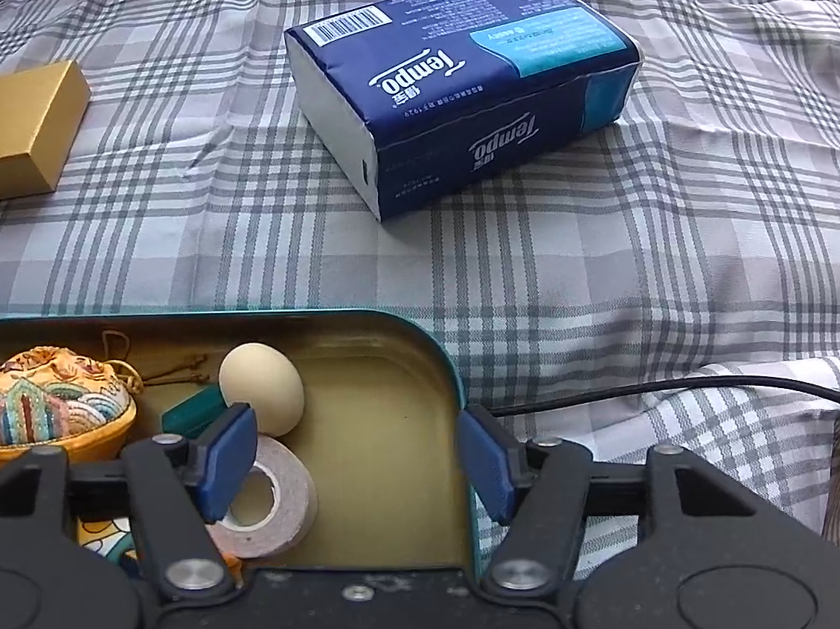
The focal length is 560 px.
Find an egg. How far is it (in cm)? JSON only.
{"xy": [266, 386], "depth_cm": 20.7}
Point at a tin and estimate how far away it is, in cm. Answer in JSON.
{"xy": [425, 355], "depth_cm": 22.3}
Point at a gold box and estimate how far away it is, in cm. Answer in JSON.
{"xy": [9, 144], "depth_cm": 26.7}
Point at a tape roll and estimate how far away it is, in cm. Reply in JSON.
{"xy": [277, 497], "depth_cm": 19.6}
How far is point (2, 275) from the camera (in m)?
0.27
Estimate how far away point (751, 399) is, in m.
0.18
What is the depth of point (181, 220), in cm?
27.5
